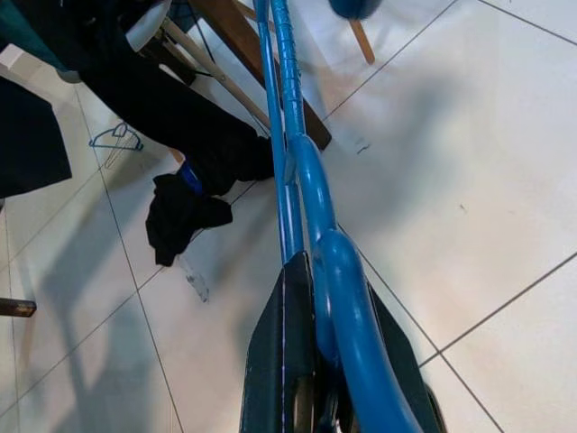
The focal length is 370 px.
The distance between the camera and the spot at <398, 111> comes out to 33.9 inches.
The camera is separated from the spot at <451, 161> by 30.7 inches.
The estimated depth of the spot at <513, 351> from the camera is 24.5 inches.
